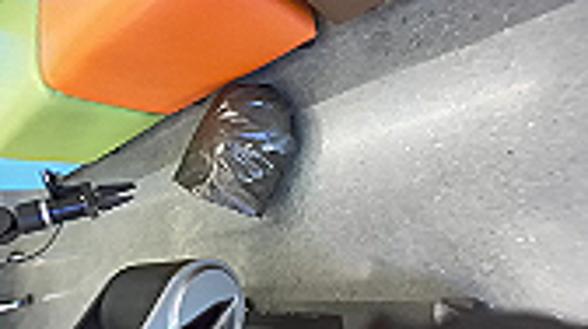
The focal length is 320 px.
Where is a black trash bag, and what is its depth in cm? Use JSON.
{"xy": [243, 148], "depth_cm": 72.2}
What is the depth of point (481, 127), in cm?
59.7
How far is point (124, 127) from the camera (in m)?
1.041
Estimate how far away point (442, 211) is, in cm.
62.4
